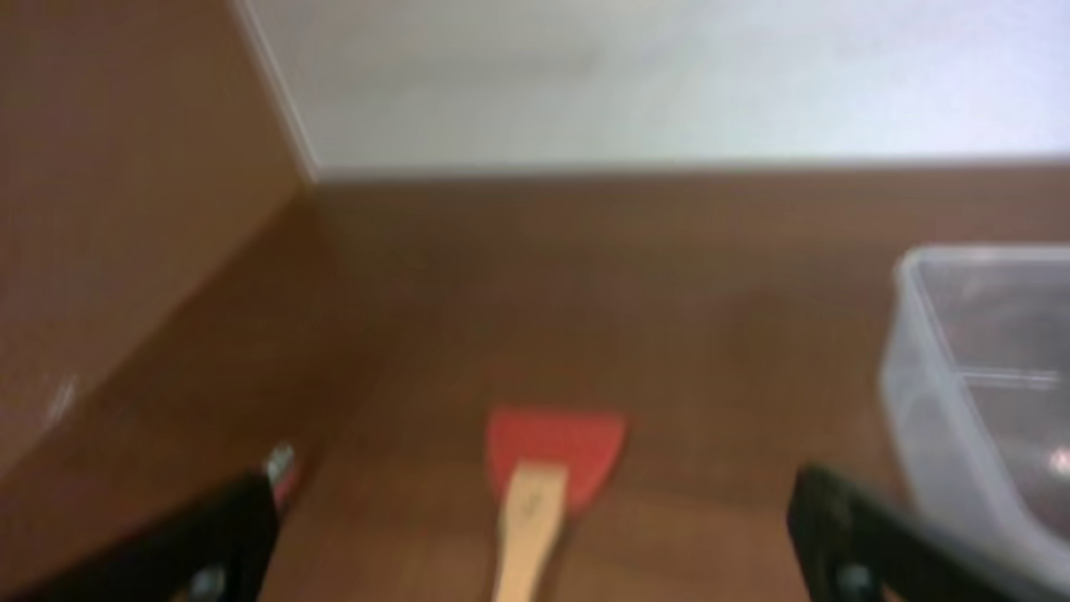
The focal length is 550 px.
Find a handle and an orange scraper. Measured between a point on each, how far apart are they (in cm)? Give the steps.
Handle: pixel (532, 512), depth ≈ 32.0 cm
Orange scraper: pixel (552, 448), depth ≈ 36.2 cm
Difference in the image plane ≈ 2.9 cm
Depth difference = 36.2 - 32.0 = 4.2 cm
Total distance = √(difference in the image plane² + depth difference²) = √(2.9² + 4.2²) = 5.1 cm
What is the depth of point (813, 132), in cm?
57.3
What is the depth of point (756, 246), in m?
0.50
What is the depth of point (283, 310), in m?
0.54
